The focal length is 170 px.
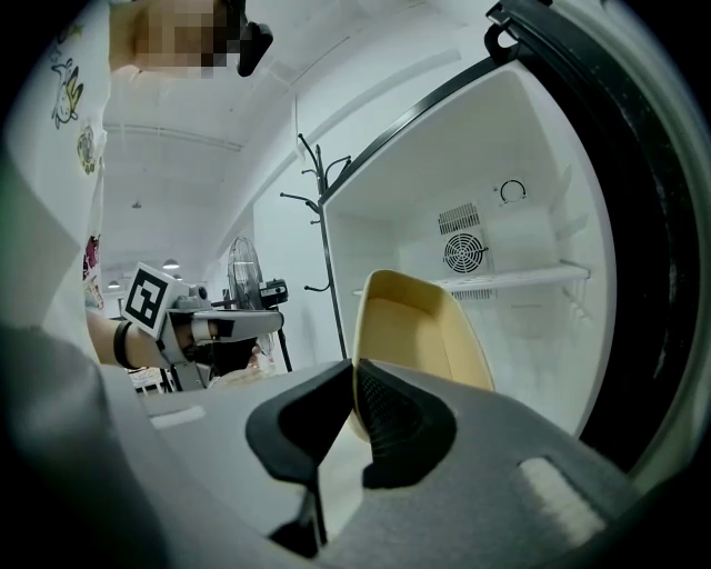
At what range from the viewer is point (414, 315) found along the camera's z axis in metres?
0.178

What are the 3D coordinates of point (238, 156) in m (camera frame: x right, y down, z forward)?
(-1.542, -1.599, 1.595)

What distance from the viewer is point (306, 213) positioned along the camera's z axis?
104.3cm

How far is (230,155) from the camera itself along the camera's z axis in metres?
1.499

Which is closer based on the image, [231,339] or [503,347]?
[231,339]

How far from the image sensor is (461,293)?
1.074 feet

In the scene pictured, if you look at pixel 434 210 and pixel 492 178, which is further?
pixel 434 210

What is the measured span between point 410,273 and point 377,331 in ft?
0.990

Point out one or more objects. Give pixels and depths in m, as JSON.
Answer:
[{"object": "container", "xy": [428, 332], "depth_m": 0.168}]

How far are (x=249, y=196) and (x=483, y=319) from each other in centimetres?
207.9

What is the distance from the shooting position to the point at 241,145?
4.693 ft

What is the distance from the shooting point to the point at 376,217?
40.0cm

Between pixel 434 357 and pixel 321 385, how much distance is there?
129 millimetres

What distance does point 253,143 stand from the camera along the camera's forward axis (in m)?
1.403

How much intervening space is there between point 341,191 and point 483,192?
27.1 centimetres

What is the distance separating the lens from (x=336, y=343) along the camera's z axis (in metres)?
0.982

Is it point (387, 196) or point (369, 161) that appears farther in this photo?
point (387, 196)

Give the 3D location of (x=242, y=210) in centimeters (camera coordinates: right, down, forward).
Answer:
(-128.9, -77.7, 158.7)
